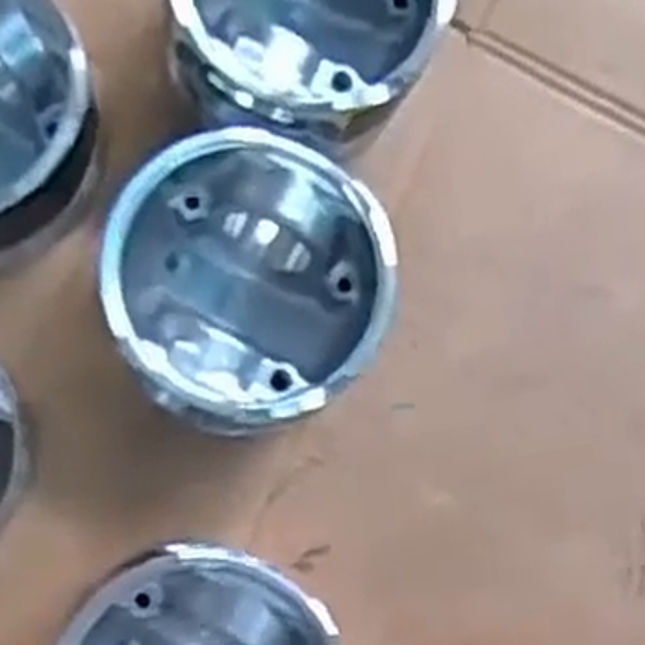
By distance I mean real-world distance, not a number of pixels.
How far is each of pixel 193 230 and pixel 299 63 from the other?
0.267 ft

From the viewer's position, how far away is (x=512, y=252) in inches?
24.79

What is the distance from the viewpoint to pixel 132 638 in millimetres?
554

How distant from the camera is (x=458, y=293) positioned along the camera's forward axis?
0.622m

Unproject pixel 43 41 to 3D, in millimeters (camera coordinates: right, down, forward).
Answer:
(-109, -110, 539)

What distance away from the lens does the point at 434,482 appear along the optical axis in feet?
1.996

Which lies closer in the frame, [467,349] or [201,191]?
[201,191]

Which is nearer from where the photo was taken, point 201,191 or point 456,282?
point 201,191

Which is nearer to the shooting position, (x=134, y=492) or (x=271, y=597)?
(x=271, y=597)

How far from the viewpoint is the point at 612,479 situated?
62.7 centimetres

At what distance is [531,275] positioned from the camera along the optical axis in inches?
24.84

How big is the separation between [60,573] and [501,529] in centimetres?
20.3

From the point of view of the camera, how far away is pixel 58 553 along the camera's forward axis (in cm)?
59.4

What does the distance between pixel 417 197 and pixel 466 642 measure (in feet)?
0.682

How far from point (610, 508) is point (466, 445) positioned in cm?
7.8

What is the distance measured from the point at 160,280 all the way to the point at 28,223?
0.058 m

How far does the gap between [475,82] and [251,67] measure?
14.1 cm

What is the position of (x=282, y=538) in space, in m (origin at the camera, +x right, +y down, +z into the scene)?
(-0.018, 0.099, 0.604)

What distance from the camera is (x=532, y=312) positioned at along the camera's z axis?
630 millimetres

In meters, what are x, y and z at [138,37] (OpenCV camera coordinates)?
(-0.086, -0.133, 0.643)

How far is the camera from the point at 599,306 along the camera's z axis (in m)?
0.635
